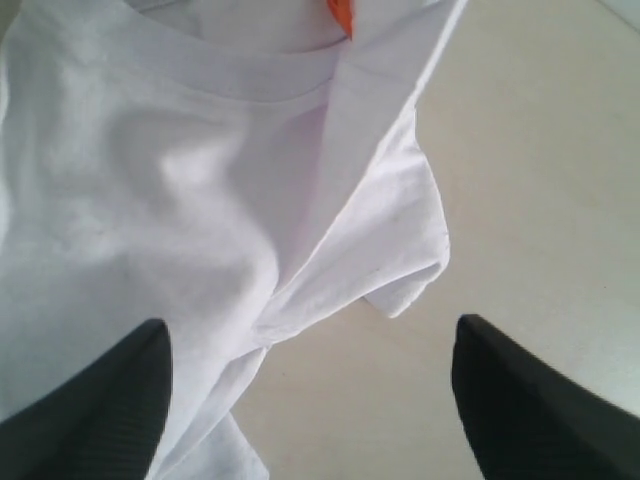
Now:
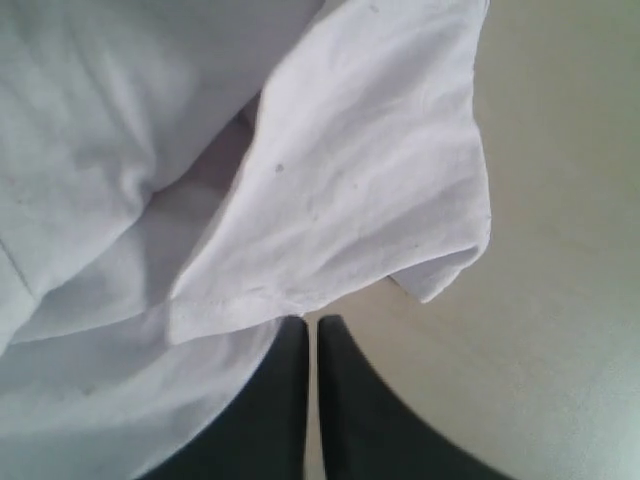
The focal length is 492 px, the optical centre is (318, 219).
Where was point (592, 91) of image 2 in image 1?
[542, 106]
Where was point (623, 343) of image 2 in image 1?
[597, 341]
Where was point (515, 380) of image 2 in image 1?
hidden
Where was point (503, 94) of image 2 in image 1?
[457, 115]
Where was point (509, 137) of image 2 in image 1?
[467, 155]
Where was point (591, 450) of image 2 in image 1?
hidden
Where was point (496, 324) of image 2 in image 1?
hidden
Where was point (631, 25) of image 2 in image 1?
[574, 41]
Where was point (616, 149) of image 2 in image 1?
[570, 158]
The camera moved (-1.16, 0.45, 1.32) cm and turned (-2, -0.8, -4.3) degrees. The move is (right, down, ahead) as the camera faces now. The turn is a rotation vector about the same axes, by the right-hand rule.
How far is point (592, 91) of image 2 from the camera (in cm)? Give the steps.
Match in image 1: (542, 106)
Lens distortion: small
Without the rotation = (542, 106) rotated by (2, 0.8, 4.3) degrees = (561, 105)
Parallax in x = 561 − 592 = -31 px
Pixels from centre = 561 − 318 = 243 px
Depth = (focal length × move right − pixels from centre × move ahead) ÷ parallax = (492 × (-1.16) − 243 × 1.32) ÷ (-31) = (-570.72 − 320.76) ÷ (-31) = -891.48 ÷ (-31) = 28.8 cm
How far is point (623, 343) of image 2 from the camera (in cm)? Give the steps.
Match in image 1: (597, 341)
Lens distortion: small
Without the rotation = (597, 341) rotated by (2, 0.8, 4.3) degrees = (594, 345)
Parallax in x = 594 − 623 = -29 px
Pixels from centre = 594 − 318 = 276 px
Depth = (focal length × move right − pixels from centre × move ahead) ÷ parallax = (492 × (-1.16) − 276 × 1.32) ÷ (-29) = (-570.72 − 364.32) ÷ (-29) = -935.04 ÷ (-29) = 32.2 cm
